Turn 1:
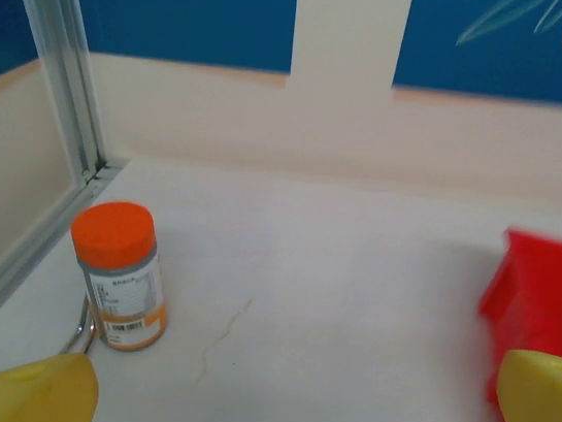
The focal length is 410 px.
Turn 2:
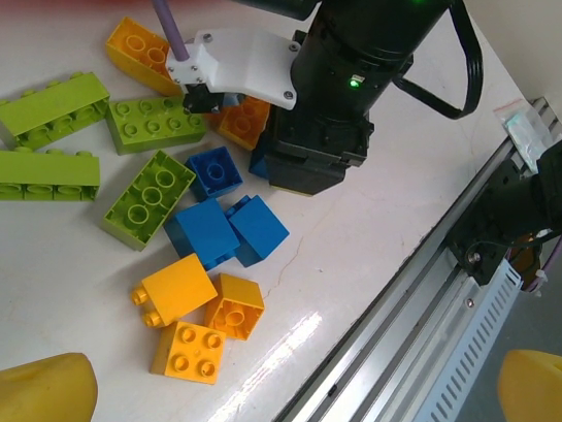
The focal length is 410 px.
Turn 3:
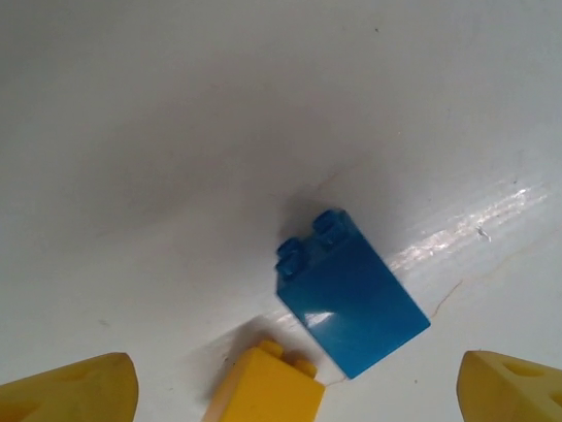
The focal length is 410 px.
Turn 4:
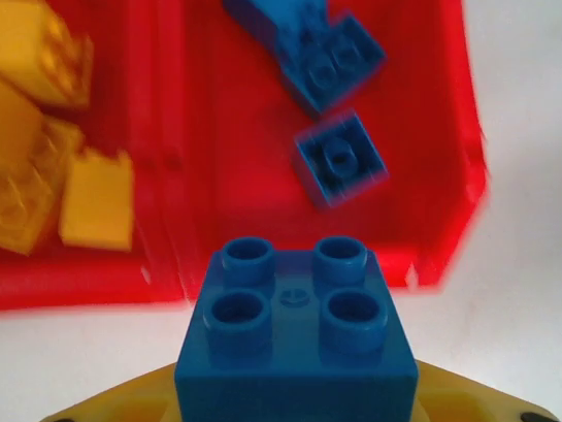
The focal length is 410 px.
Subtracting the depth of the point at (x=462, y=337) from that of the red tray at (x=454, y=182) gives -6.2 centimetres.
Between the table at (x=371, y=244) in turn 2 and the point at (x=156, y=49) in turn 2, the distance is 24.7 centimetres.
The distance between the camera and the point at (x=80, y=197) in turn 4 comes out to 18.8 centimetres.
